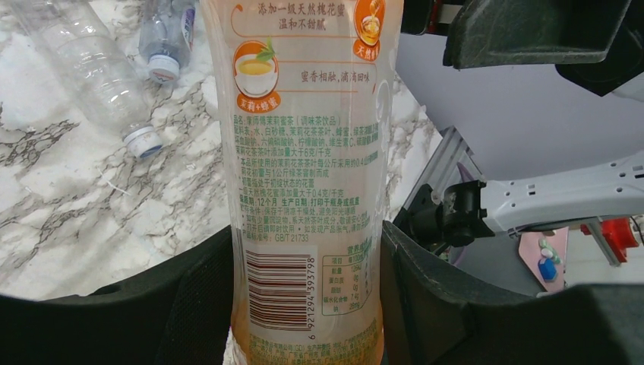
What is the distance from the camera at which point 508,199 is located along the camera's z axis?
44.9 centimetres

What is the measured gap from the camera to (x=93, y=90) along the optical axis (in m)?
0.305

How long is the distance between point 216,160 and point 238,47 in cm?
35.2

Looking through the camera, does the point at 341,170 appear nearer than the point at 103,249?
Yes

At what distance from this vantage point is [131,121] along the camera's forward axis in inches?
12.66

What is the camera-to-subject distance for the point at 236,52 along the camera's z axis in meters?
0.082

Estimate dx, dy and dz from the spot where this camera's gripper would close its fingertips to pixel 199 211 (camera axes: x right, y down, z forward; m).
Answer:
(-0.140, 0.011, 0.235)

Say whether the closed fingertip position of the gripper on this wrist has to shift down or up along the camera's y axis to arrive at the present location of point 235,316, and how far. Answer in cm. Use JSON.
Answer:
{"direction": "down", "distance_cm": 2.6}

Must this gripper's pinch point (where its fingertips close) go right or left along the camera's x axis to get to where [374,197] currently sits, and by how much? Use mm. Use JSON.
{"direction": "right", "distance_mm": 22}

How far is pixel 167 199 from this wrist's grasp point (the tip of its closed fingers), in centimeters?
27.5

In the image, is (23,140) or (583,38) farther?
(23,140)

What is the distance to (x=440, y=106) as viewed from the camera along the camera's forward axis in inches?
29.98

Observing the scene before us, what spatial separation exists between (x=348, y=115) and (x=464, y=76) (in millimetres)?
707

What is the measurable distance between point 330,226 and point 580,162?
798 mm

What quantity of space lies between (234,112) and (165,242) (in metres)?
0.314

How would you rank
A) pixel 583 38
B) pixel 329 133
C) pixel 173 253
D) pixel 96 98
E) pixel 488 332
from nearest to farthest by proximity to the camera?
pixel 488 332
pixel 329 133
pixel 583 38
pixel 96 98
pixel 173 253

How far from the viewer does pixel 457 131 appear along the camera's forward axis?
0.791 m

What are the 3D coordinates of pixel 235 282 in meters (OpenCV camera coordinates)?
(-0.030, 0.032, 0.109)

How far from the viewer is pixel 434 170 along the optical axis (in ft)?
2.274

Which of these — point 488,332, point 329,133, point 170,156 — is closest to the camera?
point 488,332

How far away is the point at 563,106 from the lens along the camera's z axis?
0.637 m

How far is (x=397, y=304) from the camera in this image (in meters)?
0.105

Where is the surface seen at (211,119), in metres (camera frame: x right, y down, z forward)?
(-0.147, -0.086, 0.424)

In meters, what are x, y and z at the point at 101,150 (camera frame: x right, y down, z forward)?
(-0.234, -0.037, 0.341)

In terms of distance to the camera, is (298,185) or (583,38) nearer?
(298,185)

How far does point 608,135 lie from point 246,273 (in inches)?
30.98

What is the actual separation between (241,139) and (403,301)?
0.067m
